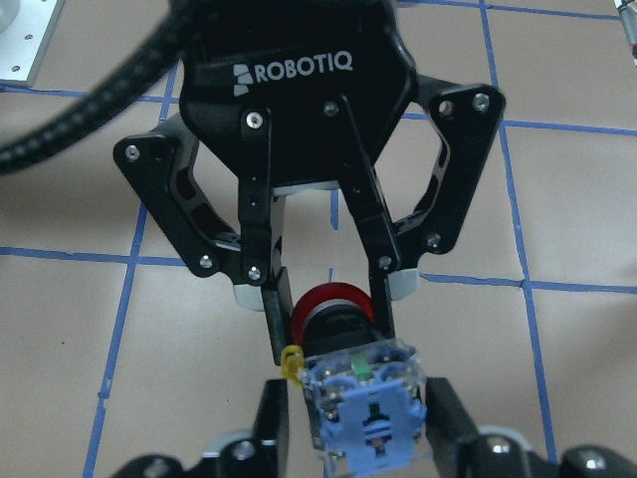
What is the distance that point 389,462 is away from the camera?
148 millimetres

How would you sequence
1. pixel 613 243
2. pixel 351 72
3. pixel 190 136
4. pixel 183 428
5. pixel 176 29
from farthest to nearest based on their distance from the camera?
1. pixel 613 243
2. pixel 183 428
3. pixel 190 136
4. pixel 351 72
5. pixel 176 29

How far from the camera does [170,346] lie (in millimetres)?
514

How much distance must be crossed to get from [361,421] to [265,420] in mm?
32

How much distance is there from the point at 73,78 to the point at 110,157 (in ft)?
0.499

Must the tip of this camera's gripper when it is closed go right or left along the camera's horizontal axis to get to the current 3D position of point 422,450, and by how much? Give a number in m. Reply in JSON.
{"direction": "right", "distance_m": 0.021}

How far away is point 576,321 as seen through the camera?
0.553 metres

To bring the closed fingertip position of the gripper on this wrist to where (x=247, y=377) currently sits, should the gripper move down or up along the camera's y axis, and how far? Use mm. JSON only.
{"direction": "down", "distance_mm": 94}

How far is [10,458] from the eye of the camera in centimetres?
46.0

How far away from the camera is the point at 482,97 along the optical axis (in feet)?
0.500

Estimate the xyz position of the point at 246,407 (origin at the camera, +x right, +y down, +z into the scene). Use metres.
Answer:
(-0.079, 0.179, 0.492)

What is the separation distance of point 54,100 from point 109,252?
0.831 feet

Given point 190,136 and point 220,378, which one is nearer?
point 190,136

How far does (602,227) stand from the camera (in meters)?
0.607

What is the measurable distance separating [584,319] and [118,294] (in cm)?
55.1

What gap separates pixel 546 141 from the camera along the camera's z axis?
659 mm

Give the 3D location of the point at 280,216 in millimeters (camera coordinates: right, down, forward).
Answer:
(-16, -9, 189)

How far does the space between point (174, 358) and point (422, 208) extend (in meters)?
0.408

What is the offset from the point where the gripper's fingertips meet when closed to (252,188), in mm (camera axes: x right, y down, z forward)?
(-37, -76, 8)

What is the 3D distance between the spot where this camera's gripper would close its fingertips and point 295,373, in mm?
24

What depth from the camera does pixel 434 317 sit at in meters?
0.545

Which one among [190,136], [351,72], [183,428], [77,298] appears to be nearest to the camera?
[351,72]

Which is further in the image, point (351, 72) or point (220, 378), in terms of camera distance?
point (220, 378)

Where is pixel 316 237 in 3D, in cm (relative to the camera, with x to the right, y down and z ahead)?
(-0.6, -0.2, 57.8)

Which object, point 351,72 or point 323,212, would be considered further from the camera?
point 323,212

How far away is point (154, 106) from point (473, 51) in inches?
19.22

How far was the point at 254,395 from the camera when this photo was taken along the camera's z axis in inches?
19.59
